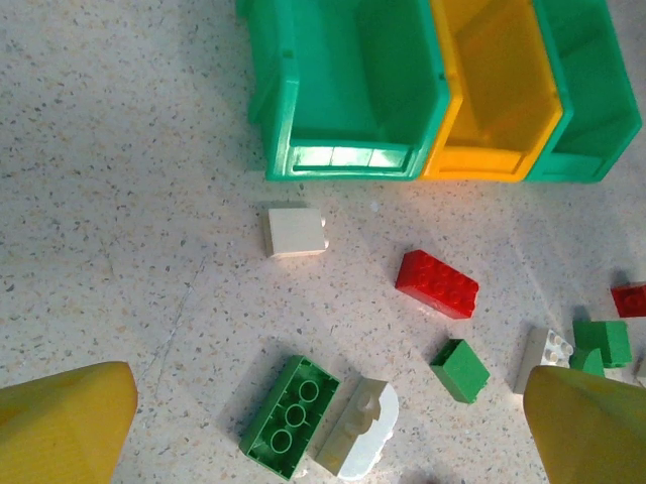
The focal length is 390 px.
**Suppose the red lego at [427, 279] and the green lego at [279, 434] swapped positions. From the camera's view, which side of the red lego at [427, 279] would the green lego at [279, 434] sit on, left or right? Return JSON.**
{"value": "right"}

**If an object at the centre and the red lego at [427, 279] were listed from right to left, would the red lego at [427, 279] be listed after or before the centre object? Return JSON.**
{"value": "before"}

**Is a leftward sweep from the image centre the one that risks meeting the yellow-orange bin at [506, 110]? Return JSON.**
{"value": "no"}

